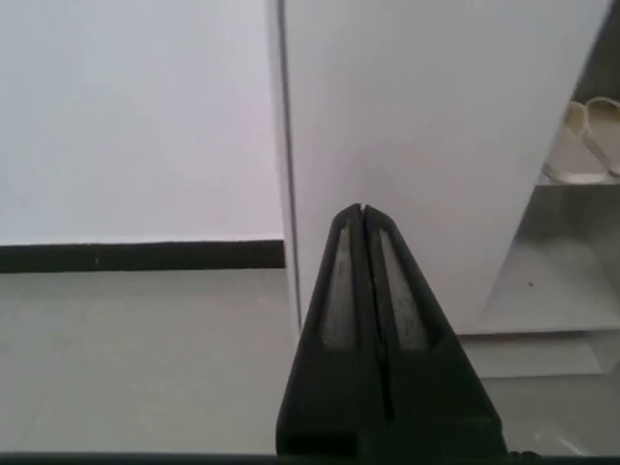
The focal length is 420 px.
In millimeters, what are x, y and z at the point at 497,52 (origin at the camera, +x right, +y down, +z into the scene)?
(126, -121, 278)

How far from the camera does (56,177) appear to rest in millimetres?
600

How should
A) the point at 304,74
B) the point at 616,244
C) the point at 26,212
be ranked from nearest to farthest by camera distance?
the point at 304,74, the point at 616,244, the point at 26,212

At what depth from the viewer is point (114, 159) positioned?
58.4 cm

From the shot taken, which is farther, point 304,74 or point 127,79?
point 127,79

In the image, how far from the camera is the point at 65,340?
0.628m

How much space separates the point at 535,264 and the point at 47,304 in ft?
2.386

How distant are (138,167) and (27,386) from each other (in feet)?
1.104

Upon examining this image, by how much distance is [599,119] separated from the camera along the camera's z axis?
489mm

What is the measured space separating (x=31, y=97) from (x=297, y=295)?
0.416 m

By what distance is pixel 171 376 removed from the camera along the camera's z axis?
0.589 meters

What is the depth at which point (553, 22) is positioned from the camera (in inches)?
10.48

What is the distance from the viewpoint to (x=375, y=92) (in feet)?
0.966

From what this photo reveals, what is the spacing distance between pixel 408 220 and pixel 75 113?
0.444 meters

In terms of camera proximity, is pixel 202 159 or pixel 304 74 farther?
pixel 202 159

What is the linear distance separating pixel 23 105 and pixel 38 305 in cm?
31.0

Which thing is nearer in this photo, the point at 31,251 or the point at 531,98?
the point at 531,98

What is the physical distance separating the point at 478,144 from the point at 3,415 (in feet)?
2.158

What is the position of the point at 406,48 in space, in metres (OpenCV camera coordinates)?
(0.064, -0.121, 0.276)

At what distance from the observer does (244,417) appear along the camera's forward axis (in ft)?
1.801

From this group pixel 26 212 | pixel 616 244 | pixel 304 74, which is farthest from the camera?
pixel 26 212

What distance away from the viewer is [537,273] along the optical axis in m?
0.542

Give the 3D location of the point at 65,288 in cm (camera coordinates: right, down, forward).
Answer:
(-39.3, 9.1, 68.8)
